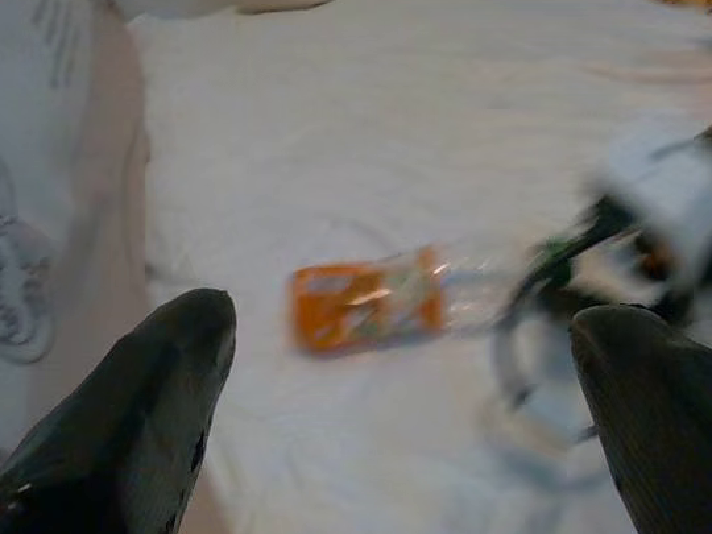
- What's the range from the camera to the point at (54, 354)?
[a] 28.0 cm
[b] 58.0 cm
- a
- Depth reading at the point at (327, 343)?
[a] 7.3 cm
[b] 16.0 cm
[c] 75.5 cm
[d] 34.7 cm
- d
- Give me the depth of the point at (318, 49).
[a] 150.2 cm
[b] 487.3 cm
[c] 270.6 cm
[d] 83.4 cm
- d
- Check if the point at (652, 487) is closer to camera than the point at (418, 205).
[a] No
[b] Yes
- b
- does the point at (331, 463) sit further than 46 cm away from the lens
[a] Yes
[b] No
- b
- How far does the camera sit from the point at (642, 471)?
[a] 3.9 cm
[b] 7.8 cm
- b
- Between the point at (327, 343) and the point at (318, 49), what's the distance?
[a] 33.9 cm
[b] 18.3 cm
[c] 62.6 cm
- c
